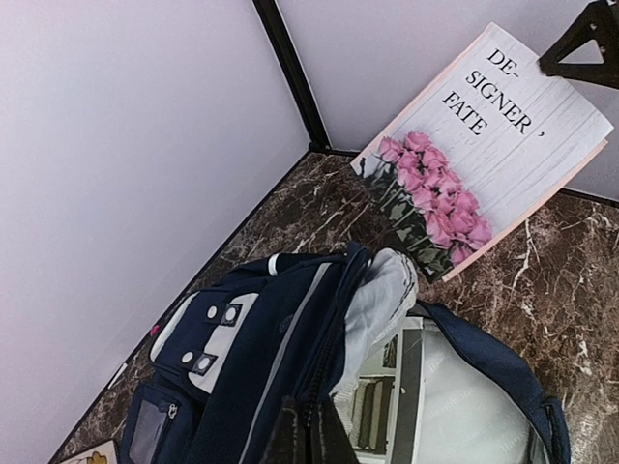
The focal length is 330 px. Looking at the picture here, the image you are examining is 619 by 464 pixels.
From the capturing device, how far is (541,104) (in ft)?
0.71

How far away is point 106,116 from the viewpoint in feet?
1.39

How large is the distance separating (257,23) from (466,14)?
406mm

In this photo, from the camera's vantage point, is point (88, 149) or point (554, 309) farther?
point (88, 149)

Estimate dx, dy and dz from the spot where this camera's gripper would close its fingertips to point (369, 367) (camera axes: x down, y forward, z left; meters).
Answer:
(0.076, 0.206, -0.064)

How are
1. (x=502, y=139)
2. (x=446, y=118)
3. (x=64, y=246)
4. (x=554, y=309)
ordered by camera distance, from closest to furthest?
(x=502, y=139)
(x=446, y=118)
(x=554, y=309)
(x=64, y=246)

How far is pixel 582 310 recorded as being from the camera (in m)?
0.30

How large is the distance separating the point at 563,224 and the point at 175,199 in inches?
24.84

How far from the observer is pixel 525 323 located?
1.066 ft

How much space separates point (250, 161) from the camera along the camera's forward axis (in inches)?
25.98

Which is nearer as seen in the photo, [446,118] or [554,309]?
[446,118]

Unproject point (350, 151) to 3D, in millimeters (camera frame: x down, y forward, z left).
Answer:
(-197, 776, -119)

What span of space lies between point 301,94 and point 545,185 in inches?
23.23

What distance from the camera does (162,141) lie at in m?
0.51

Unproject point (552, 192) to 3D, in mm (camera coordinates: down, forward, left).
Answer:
(-32, 212, -202)

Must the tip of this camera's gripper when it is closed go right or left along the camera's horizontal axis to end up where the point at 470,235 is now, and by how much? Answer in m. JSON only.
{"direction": "right", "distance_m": 0.144}

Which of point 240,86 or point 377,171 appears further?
point 240,86

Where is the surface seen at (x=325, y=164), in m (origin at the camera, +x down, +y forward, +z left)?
(-0.144, 0.689, -0.051)

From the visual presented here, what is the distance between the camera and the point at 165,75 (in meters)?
0.48

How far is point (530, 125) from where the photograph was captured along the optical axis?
22.4 cm

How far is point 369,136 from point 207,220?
15.48 inches

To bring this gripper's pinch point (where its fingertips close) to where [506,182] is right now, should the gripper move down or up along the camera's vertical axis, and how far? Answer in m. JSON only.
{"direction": "up", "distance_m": 0.097}

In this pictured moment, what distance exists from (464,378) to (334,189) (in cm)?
41.9

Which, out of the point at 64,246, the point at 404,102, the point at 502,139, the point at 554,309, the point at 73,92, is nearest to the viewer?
the point at 502,139

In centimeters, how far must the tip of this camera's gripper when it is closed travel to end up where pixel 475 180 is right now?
24.7

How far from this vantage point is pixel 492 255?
405 mm

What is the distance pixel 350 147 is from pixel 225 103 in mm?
322
